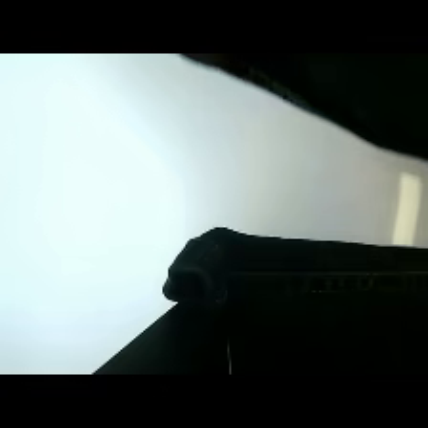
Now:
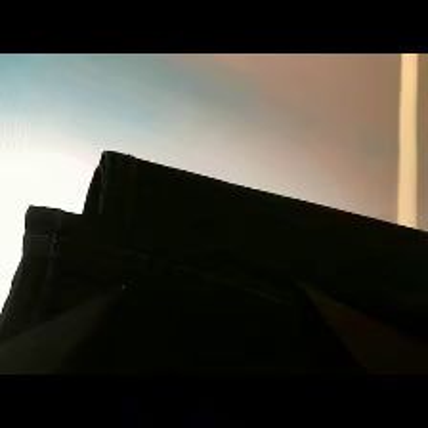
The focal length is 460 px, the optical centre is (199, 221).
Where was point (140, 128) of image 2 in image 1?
out of view
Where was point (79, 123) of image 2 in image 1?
out of view
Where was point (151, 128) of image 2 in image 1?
out of view
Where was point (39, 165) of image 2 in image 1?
out of view
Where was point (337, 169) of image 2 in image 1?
out of view
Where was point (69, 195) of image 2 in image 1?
out of view
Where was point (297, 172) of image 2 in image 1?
out of view
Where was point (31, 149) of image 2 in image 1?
out of view
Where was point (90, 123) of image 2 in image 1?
out of view
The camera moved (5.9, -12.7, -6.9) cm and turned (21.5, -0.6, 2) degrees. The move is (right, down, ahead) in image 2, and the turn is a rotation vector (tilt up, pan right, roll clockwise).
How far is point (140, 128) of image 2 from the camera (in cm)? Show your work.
Match in image 1: out of view, so can't triangulate
Estimated depth ≈ 32.1 cm
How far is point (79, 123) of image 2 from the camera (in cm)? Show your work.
Match in image 1: out of view, so can't triangulate
Estimated depth ≈ 30.5 cm
